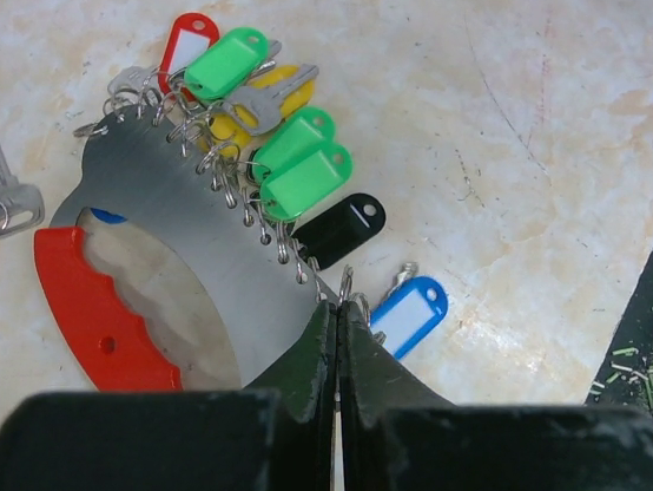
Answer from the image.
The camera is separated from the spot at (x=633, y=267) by 21.9 centimeters.
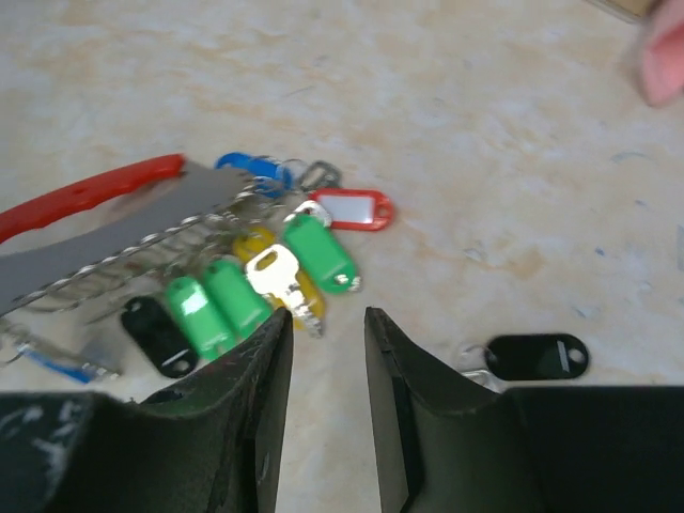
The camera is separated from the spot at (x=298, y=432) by 20.5 centimeters.
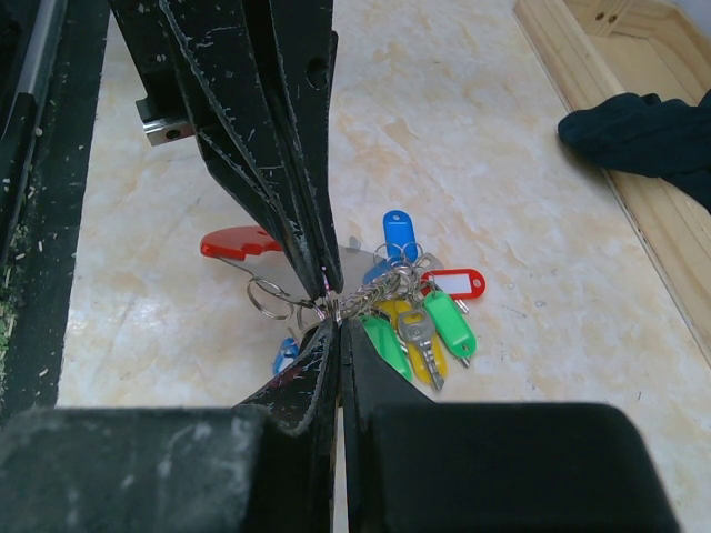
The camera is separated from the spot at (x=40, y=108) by 32.1 centimeters.
